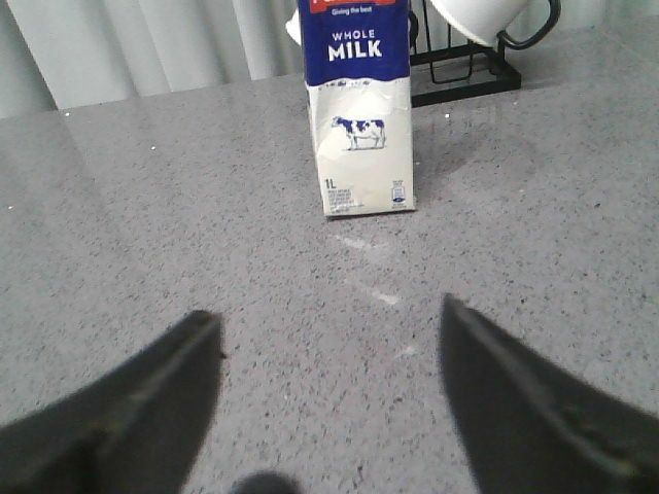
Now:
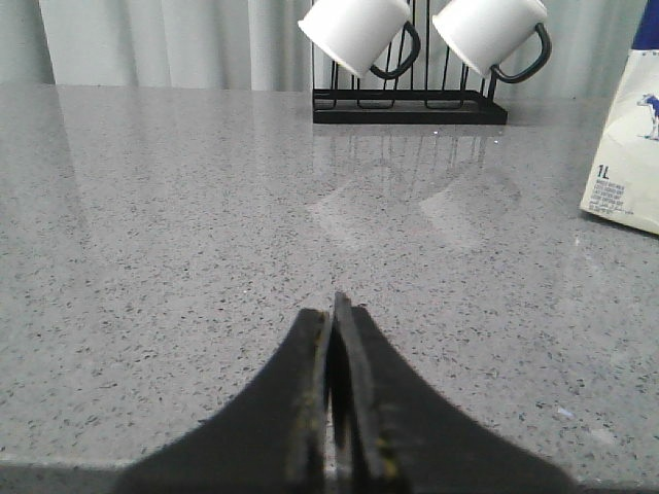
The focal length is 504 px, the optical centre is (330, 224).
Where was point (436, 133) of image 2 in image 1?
[447, 112]
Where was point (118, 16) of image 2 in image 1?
[103, 30]
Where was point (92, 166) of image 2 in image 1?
[117, 229]
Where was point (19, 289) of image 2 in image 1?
hidden
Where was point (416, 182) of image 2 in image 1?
[433, 199]
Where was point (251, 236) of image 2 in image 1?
[282, 307]
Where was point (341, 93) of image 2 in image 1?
hidden
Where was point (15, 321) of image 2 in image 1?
hidden
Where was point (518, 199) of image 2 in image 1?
[539, 207]
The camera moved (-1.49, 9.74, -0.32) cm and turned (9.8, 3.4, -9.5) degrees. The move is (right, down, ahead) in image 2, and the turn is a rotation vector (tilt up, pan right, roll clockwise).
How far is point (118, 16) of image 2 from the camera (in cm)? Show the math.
Same point in image 1: (103, 30)
Lens distortion: small
With the camera's turn undone = (103, 30) rotated by (-9.8, -3.4, 9.5) degrees = (107, 84)
Disparity in y = 84 - 16 = 68 px
Pixels from centre = 84 - 224 = -140 px
Depth = (focal length * move down - pixels from centre * move ahead) / disparity = (504 * 9.74 - (-140) * (-0.32)) / 68 = (4908.96 - 44.8) / 68 = 4864.16 / 68 = 71.5 cm
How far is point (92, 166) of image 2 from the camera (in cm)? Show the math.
Same point in image 1: (117, 229)
Lens distortion: small
With the camera's turn undone = (117, 229) rotated by (-9.8, -3.4, 9.5) degrees = (73, 278)
Disparity in y = 278 - 166 = 112 px
Pixels from centre = 278 - 224 = 54 px
Depth = (focal length * move down - pixels from centre * move ahead) / disparity = (504 * 9.74 - 54 * (-0.32)) / 112 = (4908.96 - (-17.28)) / 112 = 4926.24 / 112 = 44.0 cm
